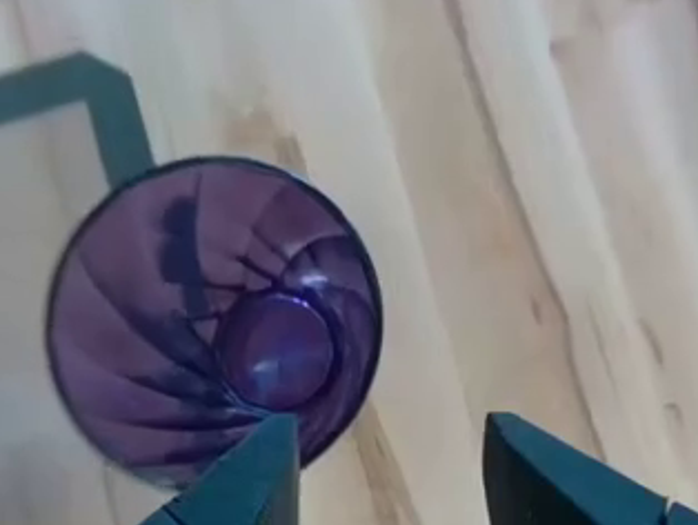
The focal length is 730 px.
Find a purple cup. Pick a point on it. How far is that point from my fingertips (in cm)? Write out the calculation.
Where the fingertips would meet: at (409, 453), depth ≈ 10.9 cm
Purple cup: at (216, 292), depth ≈ 19.2 cm
Forward = object depth - fingertip depth = 19.2 - 10.9 = 8.3 cm
Right of the fingertips ≈ -4.3 cm
Down from the fingertips ≈ -2.8 cm
Total distance = √(forward² + right² + down²) = √(8.3² + (-4.3)² + (-2.8)²) = 9.8 cm
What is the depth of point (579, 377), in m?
0.340
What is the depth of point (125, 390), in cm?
19.0
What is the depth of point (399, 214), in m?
0.349
